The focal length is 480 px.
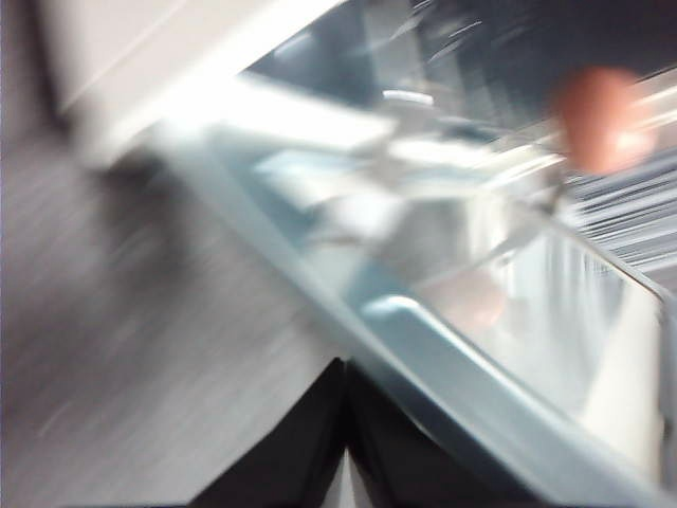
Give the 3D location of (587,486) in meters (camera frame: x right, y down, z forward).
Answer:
(0.068, 0.065, 0.136)

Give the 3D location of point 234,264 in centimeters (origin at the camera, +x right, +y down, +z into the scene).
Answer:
(-4.6, 0.4, 19.6)

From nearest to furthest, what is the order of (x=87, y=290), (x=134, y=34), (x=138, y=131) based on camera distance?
(x=134, y=34), (x=138, y=131), (x=87, y=290)

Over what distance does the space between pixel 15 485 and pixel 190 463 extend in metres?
0.05

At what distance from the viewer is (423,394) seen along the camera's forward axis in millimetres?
105

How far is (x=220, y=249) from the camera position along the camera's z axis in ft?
0.63

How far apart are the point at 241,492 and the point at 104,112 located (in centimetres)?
8.9

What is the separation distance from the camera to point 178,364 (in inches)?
6.45

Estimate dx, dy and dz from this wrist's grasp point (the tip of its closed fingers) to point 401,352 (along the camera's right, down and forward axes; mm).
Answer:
(17, 2, 32)

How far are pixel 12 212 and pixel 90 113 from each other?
45 mm

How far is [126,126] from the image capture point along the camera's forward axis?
0.12 metres

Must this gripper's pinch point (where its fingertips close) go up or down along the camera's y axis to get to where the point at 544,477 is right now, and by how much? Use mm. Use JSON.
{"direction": "down", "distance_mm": 24}

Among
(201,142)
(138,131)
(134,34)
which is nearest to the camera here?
(134,34)

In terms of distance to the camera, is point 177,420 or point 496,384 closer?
point 177,420

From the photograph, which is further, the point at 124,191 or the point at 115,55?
the point at 124,191

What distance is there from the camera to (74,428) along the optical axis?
0.13 m

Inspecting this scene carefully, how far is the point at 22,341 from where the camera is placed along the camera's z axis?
0.13 m

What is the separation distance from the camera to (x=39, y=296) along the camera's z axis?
0.443 ft

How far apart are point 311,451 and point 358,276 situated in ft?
0.39

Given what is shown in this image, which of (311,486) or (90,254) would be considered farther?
(90,254)

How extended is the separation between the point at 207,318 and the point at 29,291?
60 millimetres

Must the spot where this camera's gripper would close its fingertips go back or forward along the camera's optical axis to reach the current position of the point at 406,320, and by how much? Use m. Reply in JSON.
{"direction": "forward", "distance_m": 0.054}

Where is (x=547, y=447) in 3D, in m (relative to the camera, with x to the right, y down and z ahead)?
(0.055, 0.053, 0.133)

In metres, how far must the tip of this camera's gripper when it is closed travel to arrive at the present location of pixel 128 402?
0.07

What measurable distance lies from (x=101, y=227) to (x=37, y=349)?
0.04 m

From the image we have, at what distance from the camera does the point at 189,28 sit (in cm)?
9.1

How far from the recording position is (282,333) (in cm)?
20.8
